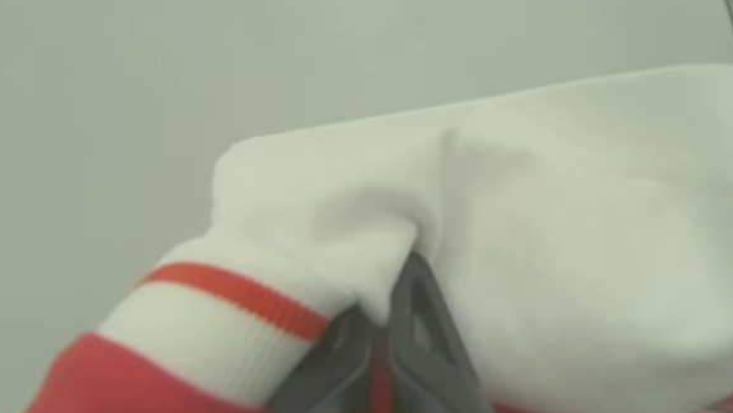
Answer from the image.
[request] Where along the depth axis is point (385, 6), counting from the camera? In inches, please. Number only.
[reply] 32.1
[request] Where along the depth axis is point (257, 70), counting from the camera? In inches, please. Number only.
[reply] 28.0
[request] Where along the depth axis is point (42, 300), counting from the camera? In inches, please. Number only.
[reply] 23.2
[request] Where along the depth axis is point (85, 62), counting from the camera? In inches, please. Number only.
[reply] 24.6
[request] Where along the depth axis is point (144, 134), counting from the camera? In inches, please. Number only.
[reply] 25.6
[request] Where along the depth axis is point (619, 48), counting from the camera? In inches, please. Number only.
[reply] 42.5
